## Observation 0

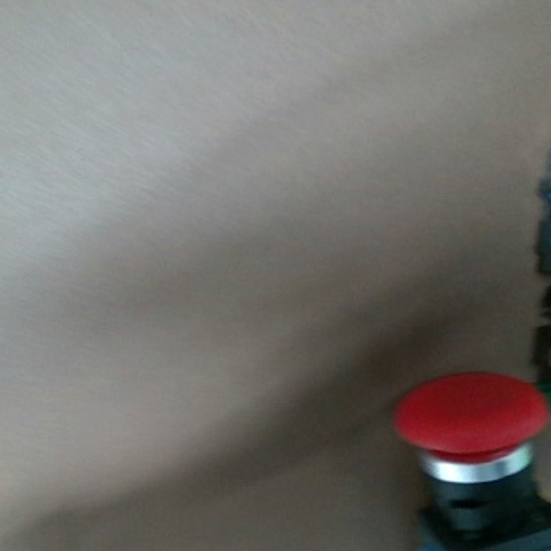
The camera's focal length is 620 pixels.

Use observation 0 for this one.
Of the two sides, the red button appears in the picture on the right.
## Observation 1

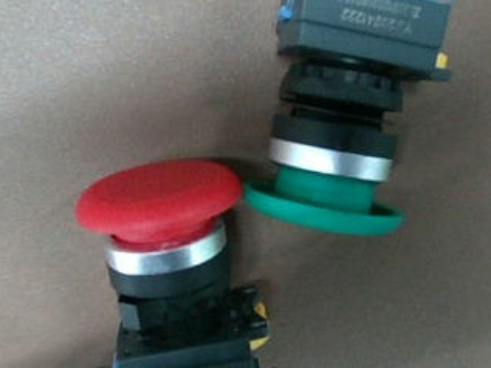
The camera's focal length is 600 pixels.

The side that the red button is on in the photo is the left.
